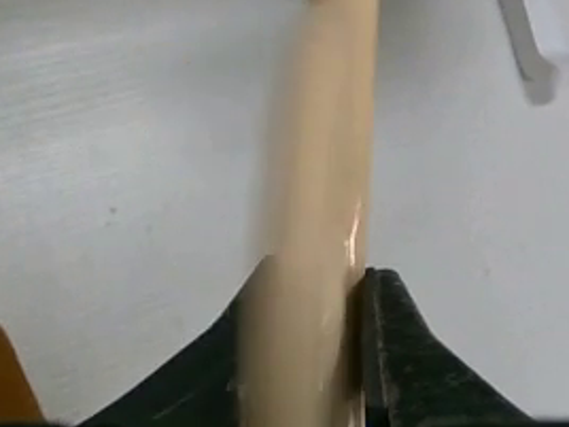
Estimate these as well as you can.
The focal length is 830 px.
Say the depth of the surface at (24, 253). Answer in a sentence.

The surface at (24, 253) sits 14.3 inches from the camera.

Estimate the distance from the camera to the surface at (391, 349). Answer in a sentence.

The surface at (391, 349) lies at roughly 3.9 inches from the camera.

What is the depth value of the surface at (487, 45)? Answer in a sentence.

The estimated depth of the surface at (487, 45) from the camera is 20.7 inches.

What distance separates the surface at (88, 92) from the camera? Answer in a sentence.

The range from the camera to the surface at (88, 92) is 15.3 inches.

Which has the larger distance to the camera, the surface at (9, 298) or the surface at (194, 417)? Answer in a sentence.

Comparing how far the surface at (9, 298) and the surface at (194, 417) are from the camera, the farther is the surface at (9, 298).

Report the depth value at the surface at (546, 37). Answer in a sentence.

The range from the camera to the surface at (546, 37) is 21.0 inches.

